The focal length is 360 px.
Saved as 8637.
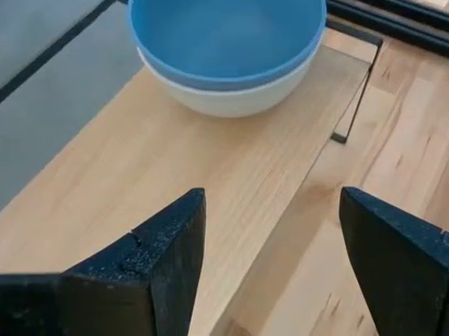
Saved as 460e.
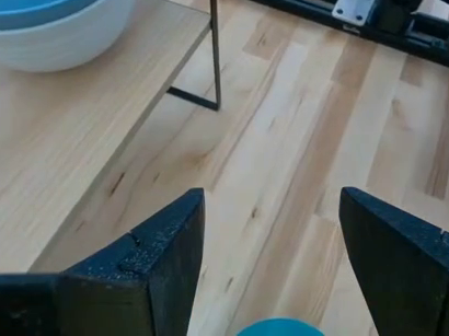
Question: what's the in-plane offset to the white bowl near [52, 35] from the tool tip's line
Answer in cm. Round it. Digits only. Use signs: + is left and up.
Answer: 13, 4

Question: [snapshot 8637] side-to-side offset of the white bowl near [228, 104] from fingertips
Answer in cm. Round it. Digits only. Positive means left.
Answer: 2

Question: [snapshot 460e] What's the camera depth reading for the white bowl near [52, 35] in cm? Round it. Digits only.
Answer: 23

